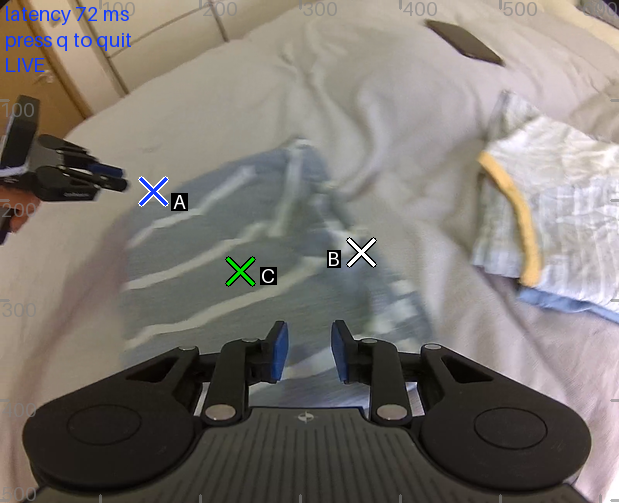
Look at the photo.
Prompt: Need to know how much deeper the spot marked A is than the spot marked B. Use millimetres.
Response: Looks like 140 mm.

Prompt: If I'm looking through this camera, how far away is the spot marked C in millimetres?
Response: It's 258 mm away.

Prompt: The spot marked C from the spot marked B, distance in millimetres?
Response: roughly 108 mm

